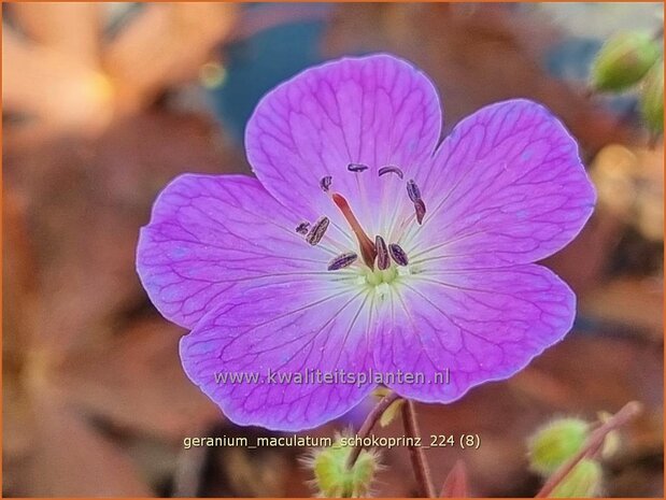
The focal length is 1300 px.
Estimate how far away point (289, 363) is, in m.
0.097
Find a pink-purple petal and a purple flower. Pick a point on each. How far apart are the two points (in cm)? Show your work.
Pink-purple petal: pixel (282, 350), depth ≈ 9.7 cm
Purple flower: pixel (369, 245), depth ≈ 9.8 cm
Gap across the image ≈ 1.0 cm
Depth gap = 9.8 − 9.7 = 0.1 cm
Total distance = √(gap across the image² + depth gap²) = √(1.0² + 0.1²) = 1.0 cm
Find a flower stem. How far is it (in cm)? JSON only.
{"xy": [416, 451], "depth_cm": 10.6}
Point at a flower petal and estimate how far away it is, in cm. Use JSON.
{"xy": [218, 243], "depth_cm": 9.8}
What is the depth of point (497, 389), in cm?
12.8
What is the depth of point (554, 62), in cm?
13.1
